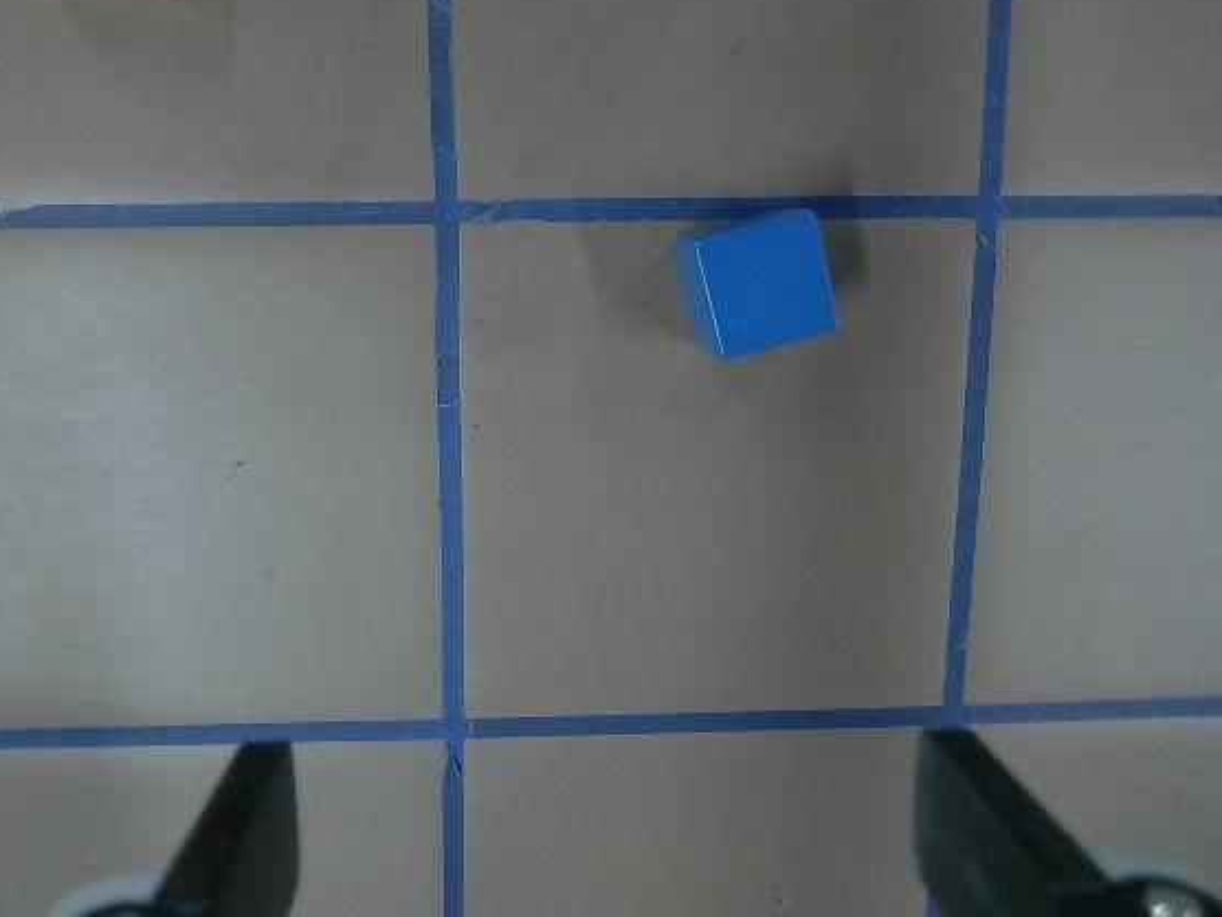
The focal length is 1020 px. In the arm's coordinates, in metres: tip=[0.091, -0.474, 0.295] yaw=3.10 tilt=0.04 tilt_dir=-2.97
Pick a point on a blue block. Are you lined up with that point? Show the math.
Blue block: pixel (754, 278)
Going straight down, the gripper lands at: (528, 448)
Offset right in the picture ≈ 0.089 m
Offset up in the picture ≈ 0.074 m
Picture right, in the arm's axes = (cos(yaw), sin(yaw)) = (cos(3.10), sin(3.10)) = (-0.999, 0.042)
Picture up, in the arm's axes = (-sin(yaw), cos(yaw)) = (-0.042, -0.999)
Move = offset right · picture right + offset up · picture up = 0.089 · (-0.999, 0.042) + 0.074 · (-0.042, -0.999) = (-0.092, -0.070) m
Target = tip + move = (0.091, -0.474) + (-0.092, -0.070) = (-0.001, -0.544) m
Distance to move = √((-0.092)² + (-0.070)²) = 0.116 m
Lined up (within 0.02 m)? 0.116 ≥ 0.02, so no
